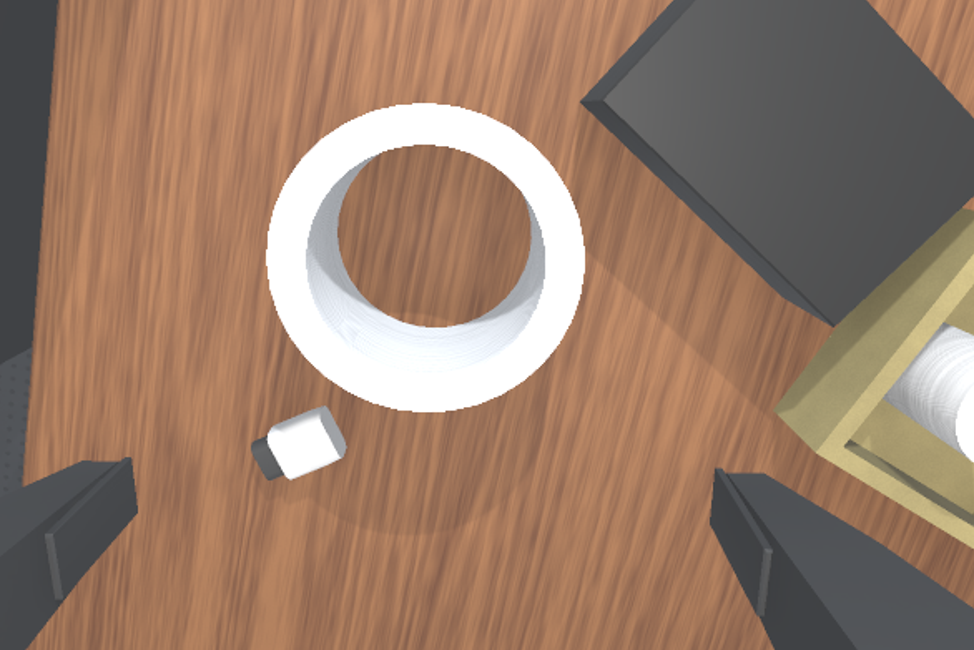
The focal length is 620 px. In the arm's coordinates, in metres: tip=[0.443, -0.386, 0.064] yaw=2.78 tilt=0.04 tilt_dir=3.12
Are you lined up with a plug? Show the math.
Plug: pixel (300, 444)
Where the gripper would land: (451, 250)
Error right in the image ≈ -0.061 m
Error up in the image ≈ -0.076 m
Image right, in the arm's axes = (cos(yaw), sin(yaw)) = (cos(2.78), sin(2.78)) = (-0.935, 0.354)
Image up, in the arm's axes = (-sin(yaw), cos(yaw)) = (-0.354, -0.935)
Move = error right × image right + error up × image up = -0.061 × (-0.935, 0.354) + (-0.076) × (-0.354, -0.935) = (0.084, 0.049) m
Goal = tip + move = (0.443, -0.386) + (0.084, 0.049) = (0.527, -0.337) m
Length of the move = √(0.084² + 0.049²) = 0.097 m
Lined up (within 0.02 m)? 0.097 ≥ 0.02, so no
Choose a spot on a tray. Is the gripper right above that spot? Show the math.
Tray: pixel (888, 341)
Where the gripper would land: (451, 250)
Error right in the image ≈ 0.159 m
Error up in the image ≈ -0.028 m
Image right, in the arm's axes = (cos(yaw), sin(yaw)) = (cos(2.78), sin(2.78)) = (-0.935, 0.354)
Image up, in the arm's axes = (-sin(yaw), cos(yaw)) = (-0.354, -0.935)
Move = error right × image right + error up × image up = 0.159 × (-0.935, 0.354) + (-0.028) × (-0.354, -0.935) = (-0.139, 0.082) m
Goal = tip + move = (0.443, -0.386) + (-0.139, 0.082) = (0.304, -0.304) m
Length of the move = √((-0.139)² + 0.082²) = 0.161 m
Lined up (within 0.02 m)? 0.161 ≥ 0.02, so no
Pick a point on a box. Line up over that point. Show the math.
Box: pixel (795, 120)
Where the gripper would land: (451, 250)
Error right in the image ≈ 0.111 m
Error up in the image ≈ 0.051 m
Image right, in the arm's axes = (cos(yaw), sin(yaw)) = (cos(2.78), sin(2.78)) = (-0.935, 0.354)
Image up, in the arm's axes = (-sin(yaw), cos(yaw)) = (-0.354, -0.935)
Move = error right × image right + error up × image up = 0.111 × (-0.935, 0.354) + 0.051 × (-0.354, -0.935) = (-0.122, -0.008) m
Goal = tip + move = (0.443, -0.386) + (-0.122, -0.008) = (0.321, -0.394) m
Length of the move = √((-0.122)² + (-0.008)²) = 0.122 m
Already lined up (within 0.02 m)? 0.122 ≥ 0.02, so no
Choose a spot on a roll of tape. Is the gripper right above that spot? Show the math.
Roll of tape: pixel (384, 341)
Where the gripper would land: (451, 250)
Error right in the image ≈ -0.024 m
Error up in the image ≈ -0.028 m
Image right, in the arm's axes = (cos(yaw), sin(yaw)) = (cos(2.78), sin(2.78)) = (-0.935, 0.354)
Image up, in the arm's axes = (-sin(yaw), cos(yaw)) = (-0.354, -0.935)
Move = error right × image right + error up × image up = -0.024 × (-0.935, 0.354) + (-0.028) × (-0.354, -0.935) = (0.032, 0.018) m
Goal = tip + move = (0.443, -0.386) + (0.032, 0.018) = (0.475, -0.368) m
Length of the move = √(0.032² + 0.018²) = 0.037 m
Lined up (within 0.02 m)? 0.037 ≥ 0.02, so no
